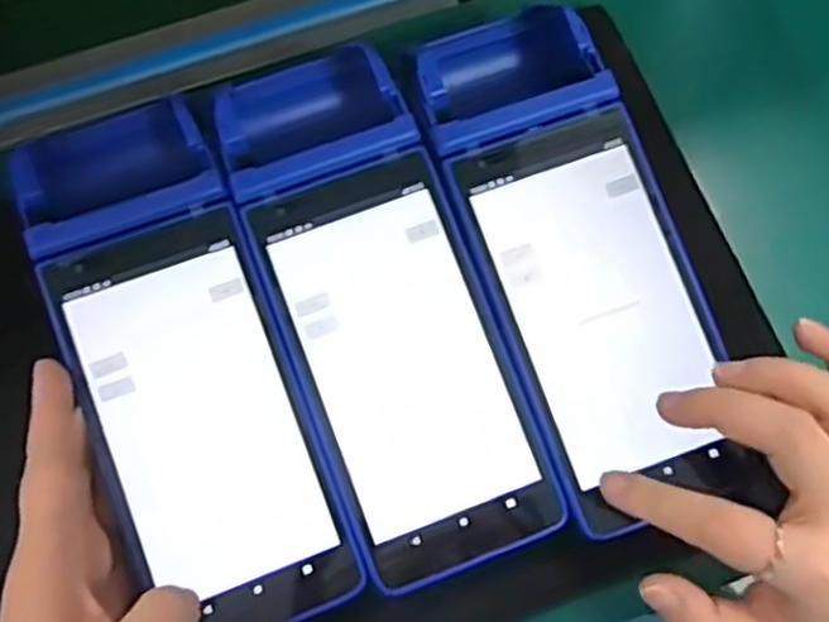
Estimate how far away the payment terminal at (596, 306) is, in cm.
35.6
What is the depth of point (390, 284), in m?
0.326
